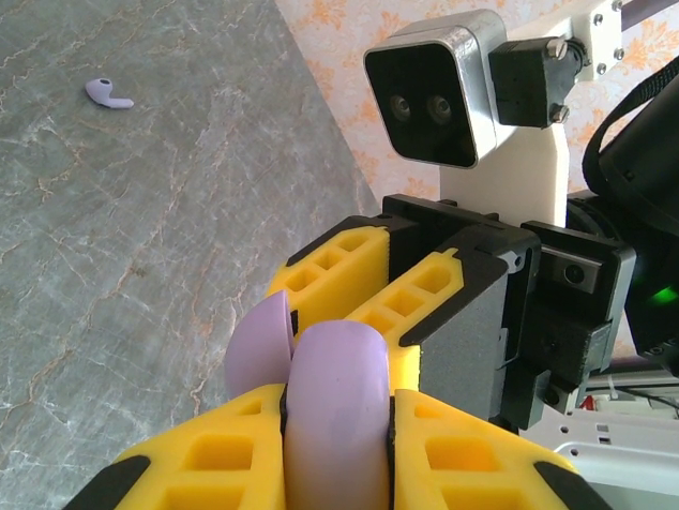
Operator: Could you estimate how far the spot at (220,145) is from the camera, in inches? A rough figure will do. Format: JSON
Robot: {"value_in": 14}
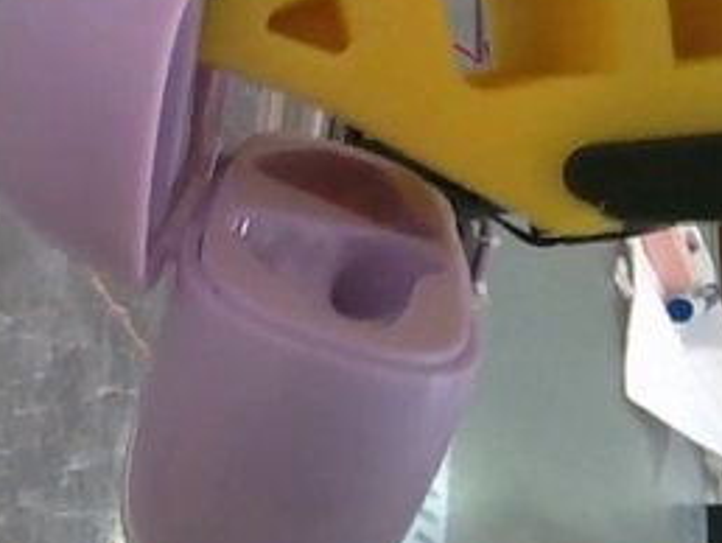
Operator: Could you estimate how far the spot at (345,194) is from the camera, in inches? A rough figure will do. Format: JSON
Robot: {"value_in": 4}
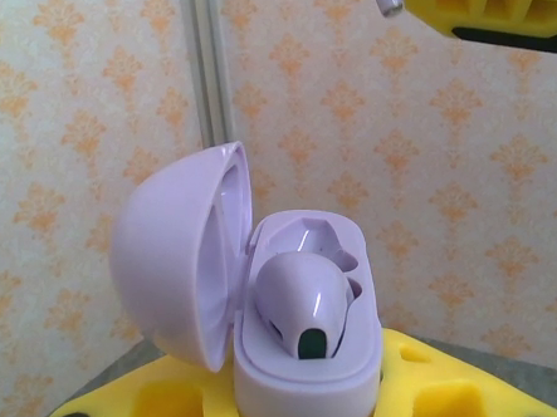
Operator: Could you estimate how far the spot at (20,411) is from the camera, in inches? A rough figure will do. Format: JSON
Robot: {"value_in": 21}
